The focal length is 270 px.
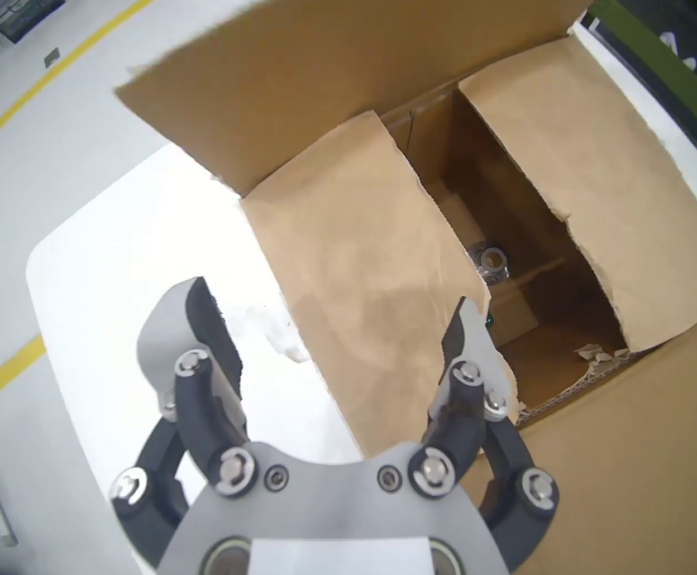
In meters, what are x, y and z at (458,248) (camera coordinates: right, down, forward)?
(0.073, -0.026, 0.179)

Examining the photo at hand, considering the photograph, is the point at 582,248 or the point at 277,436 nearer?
the point at 582,248

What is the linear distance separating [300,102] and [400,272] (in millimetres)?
124

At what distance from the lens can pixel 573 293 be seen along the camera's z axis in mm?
296

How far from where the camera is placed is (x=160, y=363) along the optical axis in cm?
8.0

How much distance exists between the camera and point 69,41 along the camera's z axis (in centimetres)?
125.2

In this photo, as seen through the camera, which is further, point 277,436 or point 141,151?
point 141,151

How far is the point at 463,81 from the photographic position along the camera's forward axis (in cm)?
20.2

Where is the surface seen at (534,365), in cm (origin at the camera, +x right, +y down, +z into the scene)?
(16.4, 6.9, 23.4)

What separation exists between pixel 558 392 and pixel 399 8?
248 millimetres

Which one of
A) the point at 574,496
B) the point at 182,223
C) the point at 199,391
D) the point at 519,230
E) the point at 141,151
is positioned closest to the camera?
the point at 199,391

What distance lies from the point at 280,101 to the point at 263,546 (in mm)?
193

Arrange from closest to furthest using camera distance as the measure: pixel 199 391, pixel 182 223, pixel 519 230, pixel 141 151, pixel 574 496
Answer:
pixel 199 391 < pixel 574 496 < pixel 519 230 < pixel 182 223 < pixel 141 151

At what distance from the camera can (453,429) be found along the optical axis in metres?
0.070

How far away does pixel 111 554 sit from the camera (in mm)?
859

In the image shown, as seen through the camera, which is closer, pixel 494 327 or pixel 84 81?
pixel 494 327

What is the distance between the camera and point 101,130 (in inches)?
44.84

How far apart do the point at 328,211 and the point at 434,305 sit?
0.100 m

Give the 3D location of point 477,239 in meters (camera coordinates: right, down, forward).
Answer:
(0.164, -0.061, 0.345)

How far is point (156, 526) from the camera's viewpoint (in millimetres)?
58

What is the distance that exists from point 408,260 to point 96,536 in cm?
160.5

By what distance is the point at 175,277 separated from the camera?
14.66 inches

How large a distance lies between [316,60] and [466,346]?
0.162m
